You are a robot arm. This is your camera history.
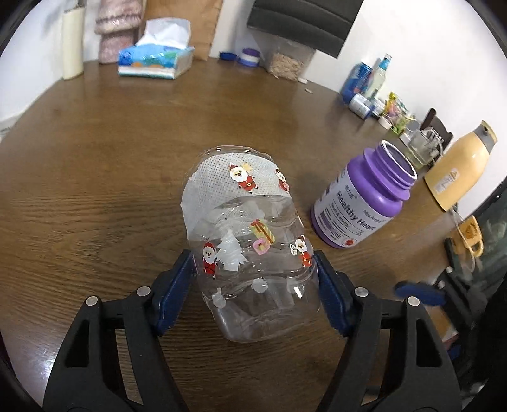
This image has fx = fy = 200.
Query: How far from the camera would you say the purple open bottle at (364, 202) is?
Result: about 5.0 in
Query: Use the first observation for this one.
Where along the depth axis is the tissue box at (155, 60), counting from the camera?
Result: about 9.9 in
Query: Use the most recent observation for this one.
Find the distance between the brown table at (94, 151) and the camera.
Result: about 6.2 in
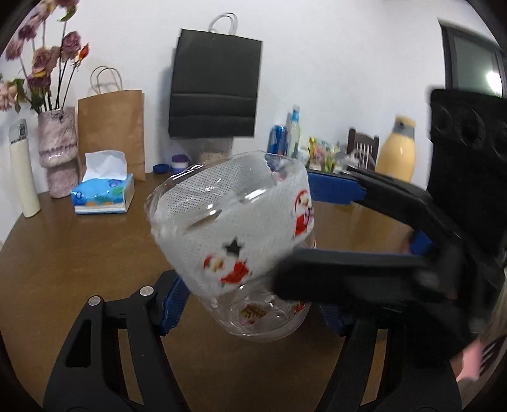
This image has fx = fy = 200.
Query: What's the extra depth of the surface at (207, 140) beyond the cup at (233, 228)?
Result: about 19.6 in
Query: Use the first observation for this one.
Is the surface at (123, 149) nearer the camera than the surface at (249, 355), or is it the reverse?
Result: the surface at (249, 355)
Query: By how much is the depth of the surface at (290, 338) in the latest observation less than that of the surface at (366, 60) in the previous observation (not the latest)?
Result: 12.5 in
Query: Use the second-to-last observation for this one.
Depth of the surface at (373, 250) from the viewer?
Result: about 7.6 in
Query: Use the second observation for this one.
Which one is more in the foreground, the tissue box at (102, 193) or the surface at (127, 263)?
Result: the surface at (127, 263)
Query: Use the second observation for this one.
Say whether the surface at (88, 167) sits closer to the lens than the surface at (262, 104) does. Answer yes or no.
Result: yes
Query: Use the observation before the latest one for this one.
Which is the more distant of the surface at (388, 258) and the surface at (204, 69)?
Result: the surface at (204, 69)
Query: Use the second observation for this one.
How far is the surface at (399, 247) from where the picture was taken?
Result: about 13.6 in
